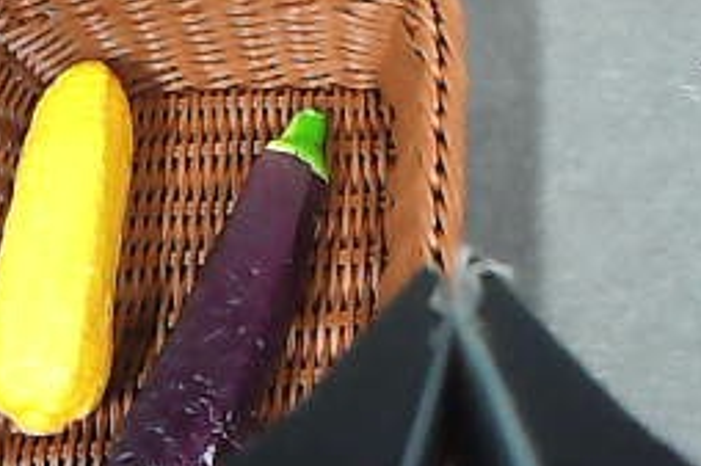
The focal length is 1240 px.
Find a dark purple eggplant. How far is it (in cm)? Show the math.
Position in the image: (191, 409)
Edges: (186, 302), (280, 350)
Size in the image = √((280 - 186)² + (350 - 302)²) = 106 px
Physical size ≈ 3.4 cm
Distance = focal length · physical size / size in the image = 1240 · 3.4 / 106 = 39.8 cm
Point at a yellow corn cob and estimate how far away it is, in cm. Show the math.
Position in the image: (51, 299)
Edges: (36, 434), (76, 67)
Size in the image = √((76 - 36)² + (434 - 67)²) = 369 px
Physical size ≈ 12.6 cm
Distance = focal length · physical size / size in the image = 1240 · 12.6 / 369 = 42.3 cm
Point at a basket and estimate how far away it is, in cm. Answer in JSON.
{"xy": [222, 42], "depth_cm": 46.0}
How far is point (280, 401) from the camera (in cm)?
42.8
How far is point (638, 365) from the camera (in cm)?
43.3
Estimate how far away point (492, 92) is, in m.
0.479
